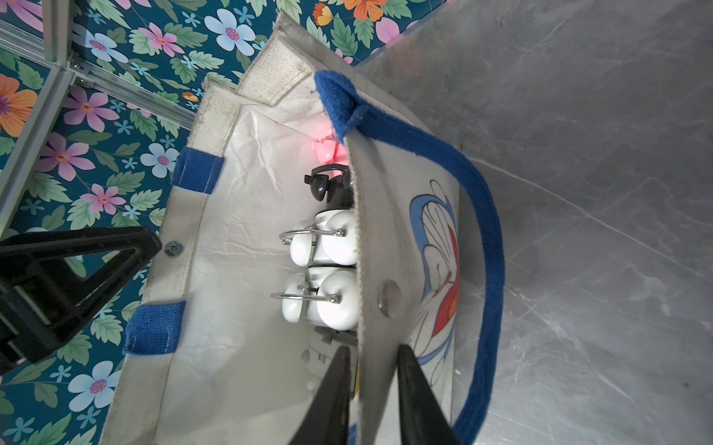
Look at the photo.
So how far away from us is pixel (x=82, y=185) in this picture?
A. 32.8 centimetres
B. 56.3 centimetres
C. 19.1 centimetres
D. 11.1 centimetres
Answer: B
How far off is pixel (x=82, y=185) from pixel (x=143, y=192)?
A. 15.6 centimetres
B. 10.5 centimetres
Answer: B
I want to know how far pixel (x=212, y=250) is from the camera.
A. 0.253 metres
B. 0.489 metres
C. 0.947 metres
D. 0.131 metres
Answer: A
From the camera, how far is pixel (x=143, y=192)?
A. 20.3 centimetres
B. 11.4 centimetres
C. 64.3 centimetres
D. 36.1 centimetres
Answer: C
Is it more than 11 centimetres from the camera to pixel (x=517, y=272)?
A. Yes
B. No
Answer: A
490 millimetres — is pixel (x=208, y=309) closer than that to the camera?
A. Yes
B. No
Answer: A
